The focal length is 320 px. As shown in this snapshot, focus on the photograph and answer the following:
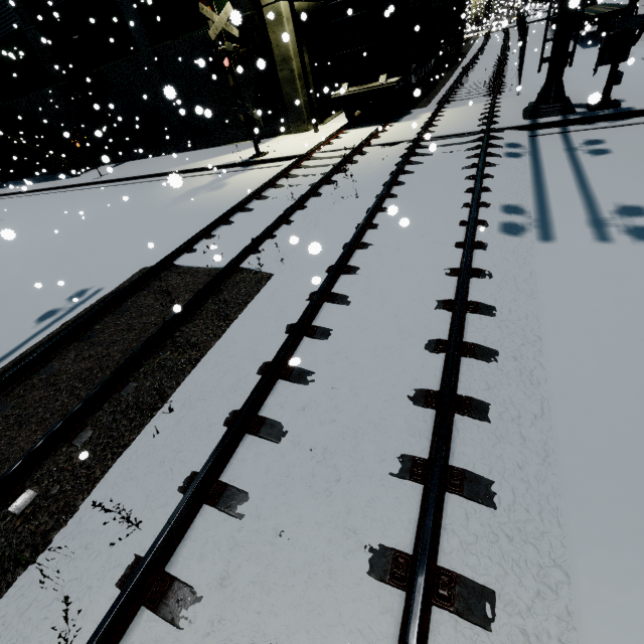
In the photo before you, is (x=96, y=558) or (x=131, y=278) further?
(x=131, y=278)

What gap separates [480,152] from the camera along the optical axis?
8.78m

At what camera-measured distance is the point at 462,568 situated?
236 cm

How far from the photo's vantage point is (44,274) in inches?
378

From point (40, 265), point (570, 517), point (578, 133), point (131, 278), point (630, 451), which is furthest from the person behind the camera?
point (40, 265)

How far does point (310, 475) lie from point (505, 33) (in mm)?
52059

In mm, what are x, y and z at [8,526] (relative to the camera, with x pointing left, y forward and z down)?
(3335, 3426, 2179)

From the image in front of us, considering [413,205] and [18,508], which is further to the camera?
[413,205]

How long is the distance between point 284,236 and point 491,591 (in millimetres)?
6981

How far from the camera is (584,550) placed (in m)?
2.43

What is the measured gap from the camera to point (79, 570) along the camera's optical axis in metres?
2.90

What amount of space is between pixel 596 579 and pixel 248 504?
2.75m

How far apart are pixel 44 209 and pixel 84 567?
2084 centimetres

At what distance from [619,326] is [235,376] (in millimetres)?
4802

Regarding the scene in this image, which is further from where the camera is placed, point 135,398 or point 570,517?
point 135,398

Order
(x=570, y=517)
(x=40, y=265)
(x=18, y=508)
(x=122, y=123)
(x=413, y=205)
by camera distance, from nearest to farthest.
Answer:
(x=570, y=517) < (x=18, y=508) < (x=413, y=205) < (x=40, y=265) < (x=122, y=123)

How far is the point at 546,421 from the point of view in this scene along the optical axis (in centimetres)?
313

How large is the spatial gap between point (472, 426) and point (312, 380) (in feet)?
6.05

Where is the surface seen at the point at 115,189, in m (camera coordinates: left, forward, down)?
(11.12, 17.31, -7.11)

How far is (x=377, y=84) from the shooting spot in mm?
13297

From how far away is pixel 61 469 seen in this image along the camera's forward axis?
12.7 ft

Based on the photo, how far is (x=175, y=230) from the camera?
10.1 meters

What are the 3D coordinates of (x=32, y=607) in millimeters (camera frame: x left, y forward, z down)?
(2488, 2770, 2454)
